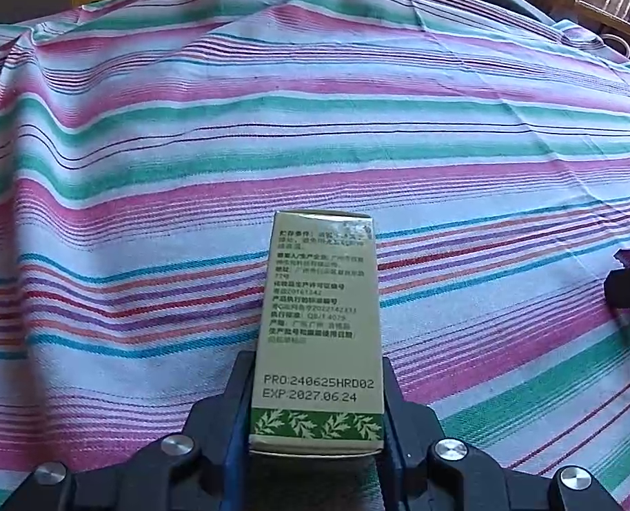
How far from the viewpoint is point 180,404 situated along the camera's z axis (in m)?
0.114

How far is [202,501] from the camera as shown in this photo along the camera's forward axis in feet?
0.214

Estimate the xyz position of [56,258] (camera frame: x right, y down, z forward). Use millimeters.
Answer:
(-90, 1, 127)

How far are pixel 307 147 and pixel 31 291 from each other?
0.138m

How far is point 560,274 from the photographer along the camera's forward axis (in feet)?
0.584

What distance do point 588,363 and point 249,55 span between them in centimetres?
25.7

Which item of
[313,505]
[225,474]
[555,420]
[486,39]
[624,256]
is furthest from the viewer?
[486,39]

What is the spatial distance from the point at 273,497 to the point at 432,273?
0.104 meters

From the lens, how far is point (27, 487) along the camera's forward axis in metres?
0.056

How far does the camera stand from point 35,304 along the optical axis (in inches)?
4.38

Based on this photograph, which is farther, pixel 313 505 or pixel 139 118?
pixel 139 118

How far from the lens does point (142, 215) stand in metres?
0.156

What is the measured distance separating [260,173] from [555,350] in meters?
0.146

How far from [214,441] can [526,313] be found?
5.36 inches

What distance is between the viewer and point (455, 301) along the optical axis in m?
0.158

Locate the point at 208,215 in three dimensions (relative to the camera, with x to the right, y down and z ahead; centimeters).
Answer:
(-4.2, -1.5, 16.2)

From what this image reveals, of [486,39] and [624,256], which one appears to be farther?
[486,39]

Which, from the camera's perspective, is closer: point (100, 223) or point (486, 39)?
point (100, 223)

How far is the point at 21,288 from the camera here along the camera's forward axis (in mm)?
115

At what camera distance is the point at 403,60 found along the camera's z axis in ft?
0.948

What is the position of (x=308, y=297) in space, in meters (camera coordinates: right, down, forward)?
(-0.002, 0.011, 0.107)

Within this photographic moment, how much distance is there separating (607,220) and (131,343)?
26.3cm

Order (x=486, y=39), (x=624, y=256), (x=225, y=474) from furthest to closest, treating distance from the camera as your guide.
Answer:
1. (x=486, y=39)
2. (x=624, y=256)
3. (x=225, y=474)
